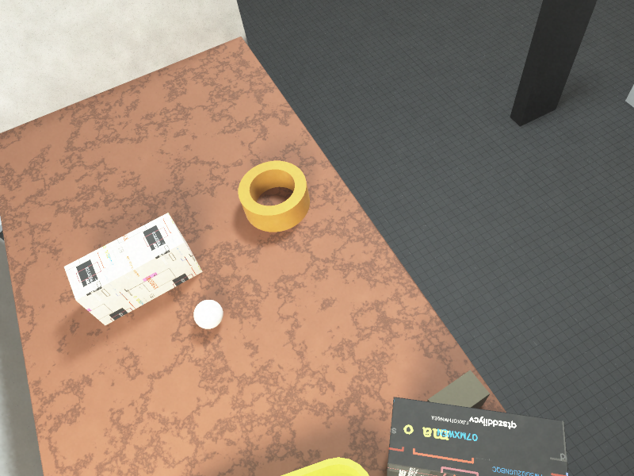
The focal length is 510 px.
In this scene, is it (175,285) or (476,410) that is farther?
(175,285)

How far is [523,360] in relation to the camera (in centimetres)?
152.7

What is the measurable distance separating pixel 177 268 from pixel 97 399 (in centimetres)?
21.5

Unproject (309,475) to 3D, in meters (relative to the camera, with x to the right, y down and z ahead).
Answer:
(-0.009, 0.277, 0.592)

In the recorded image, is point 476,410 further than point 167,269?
No

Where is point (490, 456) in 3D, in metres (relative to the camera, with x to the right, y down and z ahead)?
(0.154, 0.194, 0.453)

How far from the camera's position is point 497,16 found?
2.402 meters

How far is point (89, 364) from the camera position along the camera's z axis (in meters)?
0.754

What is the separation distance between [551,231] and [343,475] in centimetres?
139.8

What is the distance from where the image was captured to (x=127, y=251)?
74.5 centimetres

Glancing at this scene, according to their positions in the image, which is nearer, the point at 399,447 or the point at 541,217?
the point at 399,447

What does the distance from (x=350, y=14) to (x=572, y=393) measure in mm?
1975

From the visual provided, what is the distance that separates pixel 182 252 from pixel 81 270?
0.145 meters

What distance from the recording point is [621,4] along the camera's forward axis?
234.9 cm

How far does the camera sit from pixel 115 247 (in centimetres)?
75.1

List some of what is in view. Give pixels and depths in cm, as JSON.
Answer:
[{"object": "ball", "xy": [208, 314], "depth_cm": 73.2}, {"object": "box", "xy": [132, 270], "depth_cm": 72.8}]

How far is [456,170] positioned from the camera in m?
1.940

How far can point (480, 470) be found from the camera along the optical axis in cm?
44.7
